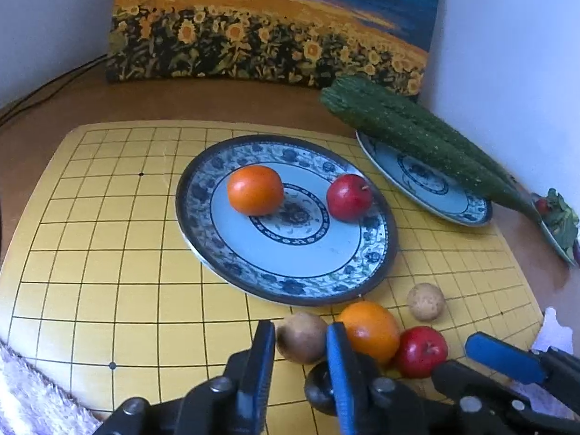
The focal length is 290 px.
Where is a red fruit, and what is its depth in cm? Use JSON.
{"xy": [350, 195], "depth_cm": 18.0}
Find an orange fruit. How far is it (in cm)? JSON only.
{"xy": [254, 186], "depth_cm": 15.9}
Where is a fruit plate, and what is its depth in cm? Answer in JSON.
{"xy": [298, 256], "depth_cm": 17.2}
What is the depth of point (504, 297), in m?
0.217
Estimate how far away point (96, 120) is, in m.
0.210
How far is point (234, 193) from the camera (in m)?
0.160
